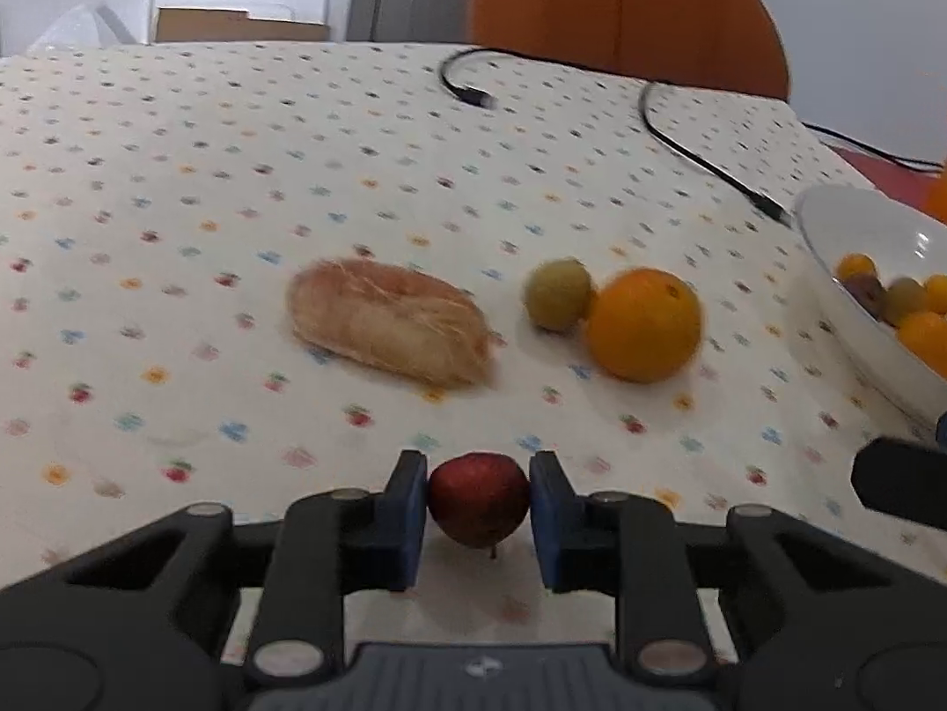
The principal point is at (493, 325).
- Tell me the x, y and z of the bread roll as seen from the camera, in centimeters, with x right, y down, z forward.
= (-2.5, 0.3, 21.0)
